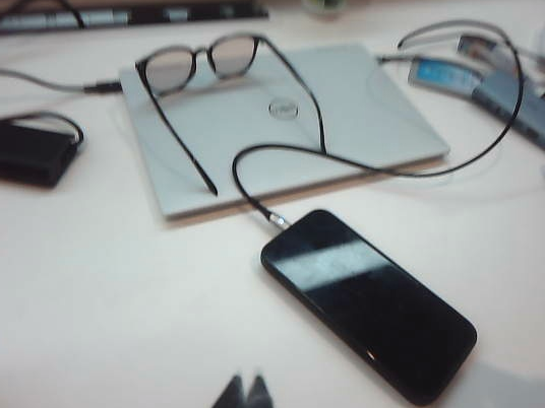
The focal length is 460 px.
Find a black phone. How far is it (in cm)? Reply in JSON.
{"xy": [410, 335], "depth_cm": 33.5}
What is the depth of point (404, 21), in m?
0.672
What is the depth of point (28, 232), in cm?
36.5
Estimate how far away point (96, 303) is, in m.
0.333
